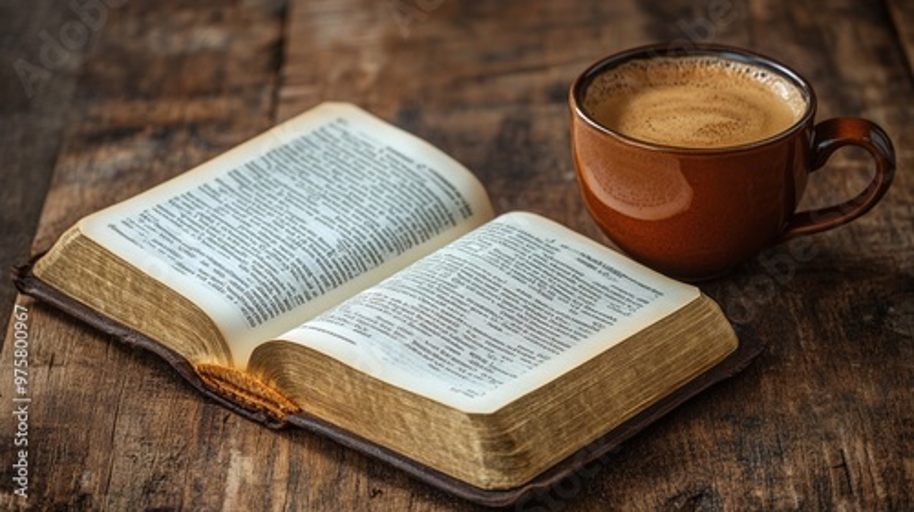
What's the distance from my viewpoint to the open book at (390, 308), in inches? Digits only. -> 30.5
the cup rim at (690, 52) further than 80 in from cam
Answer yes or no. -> no
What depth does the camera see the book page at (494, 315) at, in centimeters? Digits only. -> 77.5
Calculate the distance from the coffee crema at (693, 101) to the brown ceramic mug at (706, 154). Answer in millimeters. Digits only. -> 60
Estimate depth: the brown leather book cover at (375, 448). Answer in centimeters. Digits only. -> 74.2
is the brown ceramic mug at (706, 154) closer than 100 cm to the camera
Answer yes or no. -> yes
